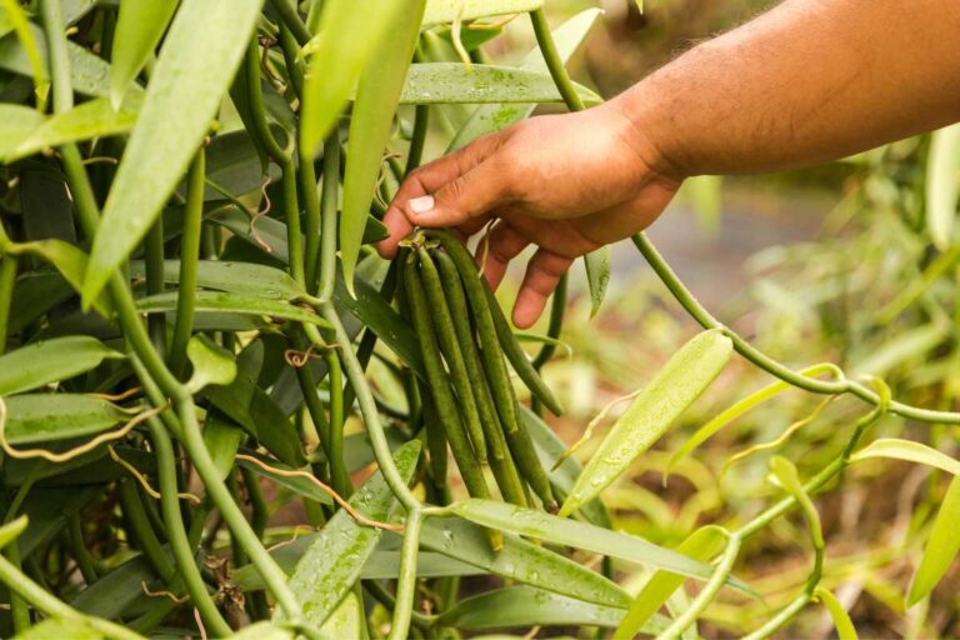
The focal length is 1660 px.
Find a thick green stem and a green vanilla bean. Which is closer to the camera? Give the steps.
Thick green stem: pixel (189, 263), depth ≈ 82.9 cm
Green vanilla bean: pixel (480, 384), depth ≈ 99.5 cm
Depths: 82.9 < 99.5
Answer: thick green stem
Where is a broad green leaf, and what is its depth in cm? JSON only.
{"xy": [579, 536], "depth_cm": 88.4}
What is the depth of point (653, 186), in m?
1.12
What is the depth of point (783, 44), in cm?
105.3
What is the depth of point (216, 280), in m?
0.93
